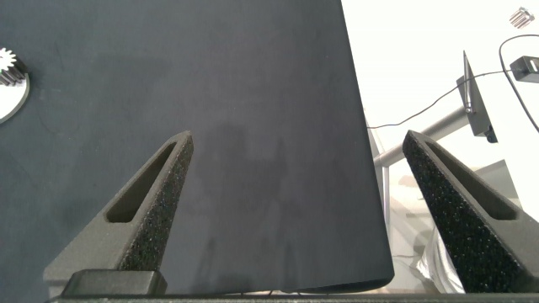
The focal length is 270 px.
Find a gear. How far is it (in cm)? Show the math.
Location: (13, 61)
Endpoints: (13, 53), (13, 84)
Apparent size = 84 - 53 = 31 px
Real size ≈ 4.2 cm
Depth = focal length × real size / apparent size = 270 × 4.2 / 31 = 36.6 cm
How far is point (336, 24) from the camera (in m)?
0.549
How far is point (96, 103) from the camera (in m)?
0.397
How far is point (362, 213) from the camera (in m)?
0.418
